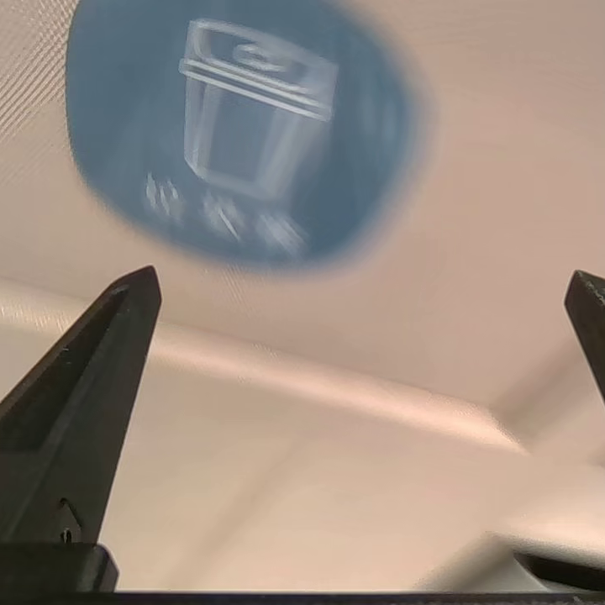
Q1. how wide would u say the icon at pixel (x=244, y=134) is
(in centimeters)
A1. Around 4.0 centimeters across.

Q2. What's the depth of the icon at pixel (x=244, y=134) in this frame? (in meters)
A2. That's 0.154 meters.

